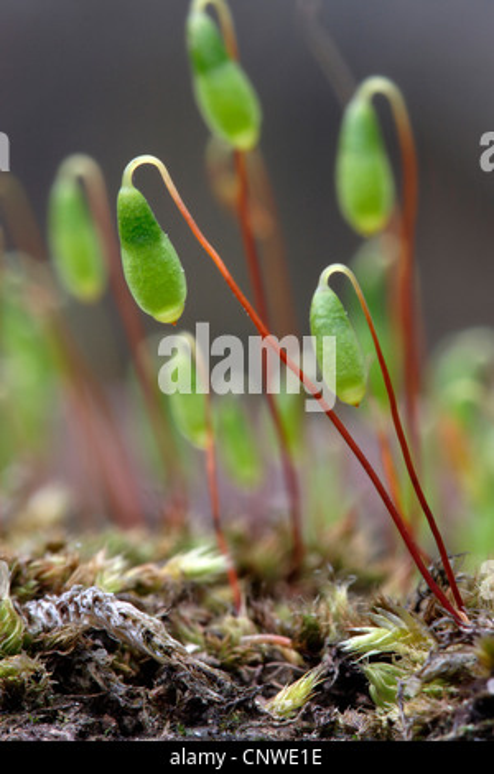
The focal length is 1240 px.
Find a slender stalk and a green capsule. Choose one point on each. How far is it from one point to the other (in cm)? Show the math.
Slender stalk: at (302, 379), depth ≈ 2.7 cm
Green capsule: at (221, 86), depth ≈ 3.1 cm
Offset in the image plane ≈ 0.8 cm
Depth offset = 3.1 − 2.7 = 0.4 cm
Total distance = √(offset in the image plane² + depth offset²) = √(0.8² + 0.4²) = 0.9 cm
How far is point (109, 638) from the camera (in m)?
0.027
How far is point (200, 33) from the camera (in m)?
0.031
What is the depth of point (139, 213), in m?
0.026
